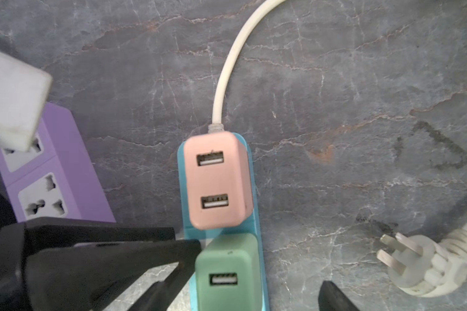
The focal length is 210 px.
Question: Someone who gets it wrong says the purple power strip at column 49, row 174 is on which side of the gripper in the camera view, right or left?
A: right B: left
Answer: A

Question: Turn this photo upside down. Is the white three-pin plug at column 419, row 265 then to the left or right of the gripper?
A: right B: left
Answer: B

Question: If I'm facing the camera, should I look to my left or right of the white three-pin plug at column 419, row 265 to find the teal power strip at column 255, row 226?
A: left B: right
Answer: B

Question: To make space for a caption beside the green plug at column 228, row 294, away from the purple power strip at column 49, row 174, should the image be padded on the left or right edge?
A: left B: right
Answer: B

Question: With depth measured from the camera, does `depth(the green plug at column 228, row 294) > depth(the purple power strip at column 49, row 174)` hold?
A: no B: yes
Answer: A

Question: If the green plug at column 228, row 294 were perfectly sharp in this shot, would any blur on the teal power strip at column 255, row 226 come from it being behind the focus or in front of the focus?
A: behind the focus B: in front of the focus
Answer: A

